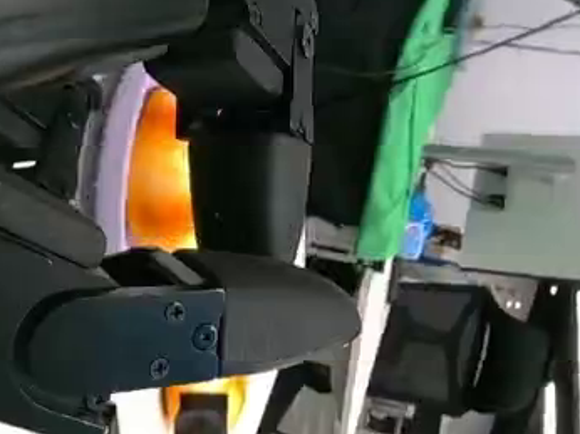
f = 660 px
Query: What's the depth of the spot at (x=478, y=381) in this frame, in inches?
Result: 87 in
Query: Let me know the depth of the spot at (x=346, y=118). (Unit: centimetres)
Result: 101 cm
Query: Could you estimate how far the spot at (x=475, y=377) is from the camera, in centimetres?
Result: 223 cm
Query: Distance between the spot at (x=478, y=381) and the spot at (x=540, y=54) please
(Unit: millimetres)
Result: 1076 mm
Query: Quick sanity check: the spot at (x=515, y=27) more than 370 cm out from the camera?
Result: Nope
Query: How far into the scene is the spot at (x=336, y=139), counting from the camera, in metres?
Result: 1.05 m
